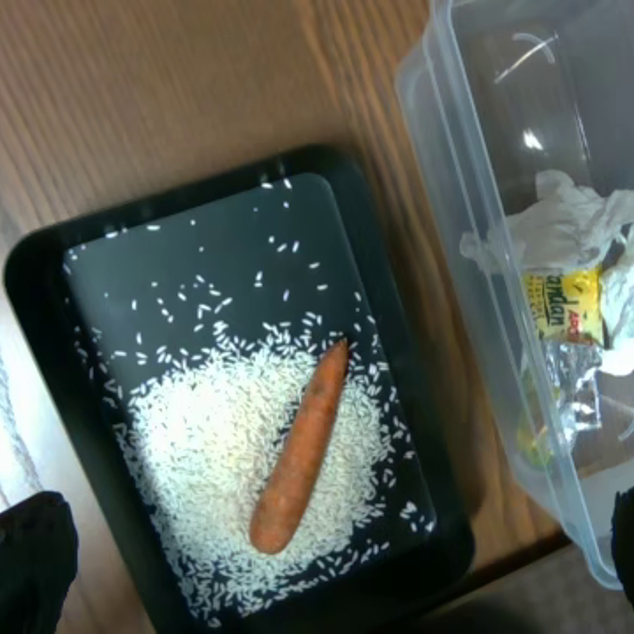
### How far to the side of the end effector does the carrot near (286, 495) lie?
Estimate: 29mm left.

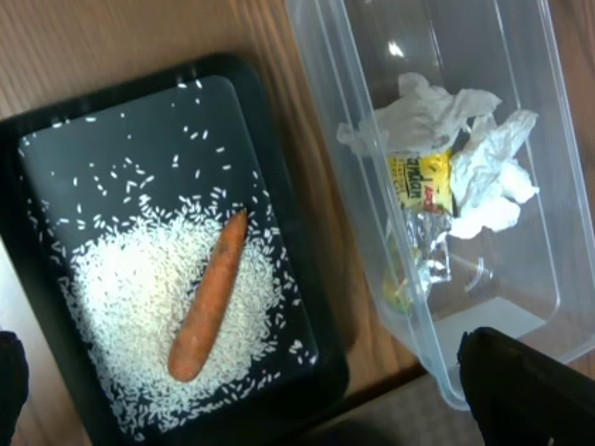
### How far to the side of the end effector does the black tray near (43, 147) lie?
Estimate: 136mm left.

